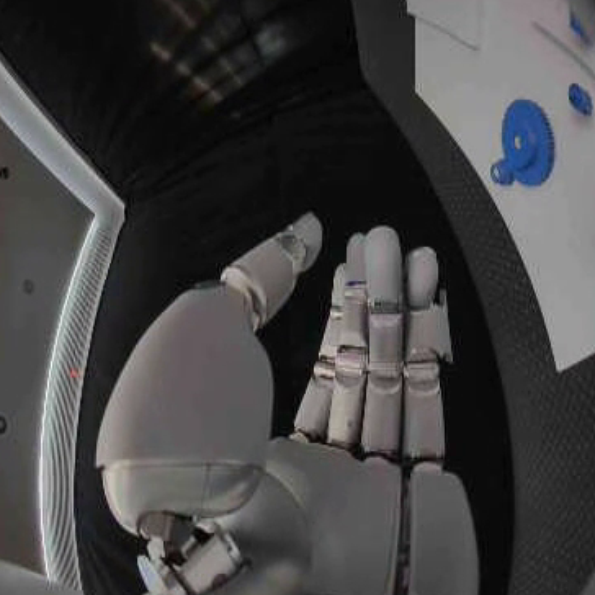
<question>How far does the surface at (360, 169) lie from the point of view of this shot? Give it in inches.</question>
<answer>30.6 in.</answer>
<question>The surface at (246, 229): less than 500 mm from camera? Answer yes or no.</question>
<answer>No.</answer>
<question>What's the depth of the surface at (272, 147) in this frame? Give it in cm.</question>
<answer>96.5 cm.</answer>
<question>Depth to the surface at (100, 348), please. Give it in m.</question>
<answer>0.926 m.</answer>
